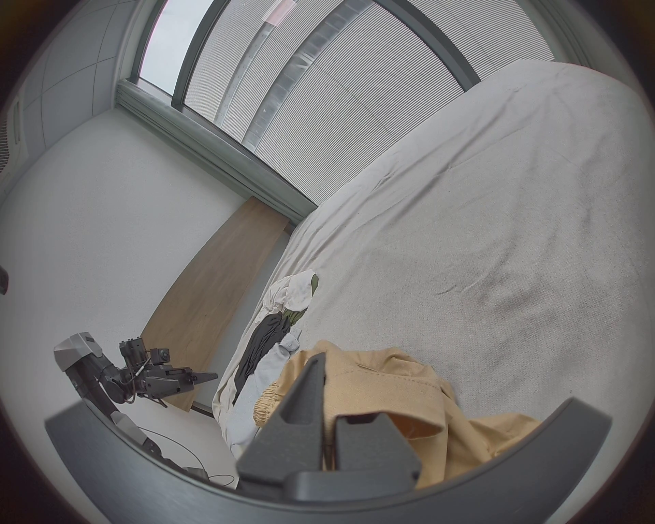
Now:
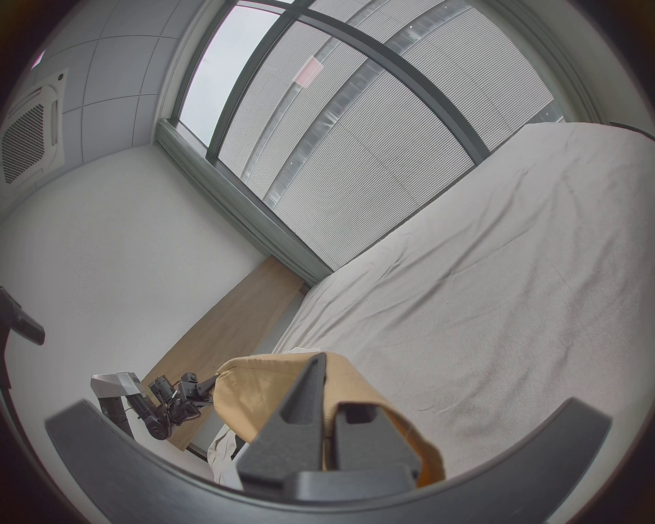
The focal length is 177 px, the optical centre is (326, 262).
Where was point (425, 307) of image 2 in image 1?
[424, 200]
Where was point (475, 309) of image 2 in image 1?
[480, 189]
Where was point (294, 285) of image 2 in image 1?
[279, 223]
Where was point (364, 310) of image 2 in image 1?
[356, 222]
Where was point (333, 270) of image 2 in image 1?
[318, 205]
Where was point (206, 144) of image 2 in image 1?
[170, 93]
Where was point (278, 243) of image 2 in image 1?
[257, 181]
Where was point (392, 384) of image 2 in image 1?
[399, 276]
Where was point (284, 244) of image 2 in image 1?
[265, 181]
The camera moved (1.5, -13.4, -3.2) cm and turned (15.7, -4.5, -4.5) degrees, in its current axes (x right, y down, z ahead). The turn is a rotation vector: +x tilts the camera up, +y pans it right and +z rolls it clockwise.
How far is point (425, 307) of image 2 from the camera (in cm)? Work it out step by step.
Same point in image 1: (424, 200)
Lens distortion: too large to triangulate
Estimated depth ≈ 40.0 cm
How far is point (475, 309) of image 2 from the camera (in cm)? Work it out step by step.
Same point in image 1: (480, 189)
Lens distortion: too large to triangulate
Estimated depth ≈ 27.7 cm
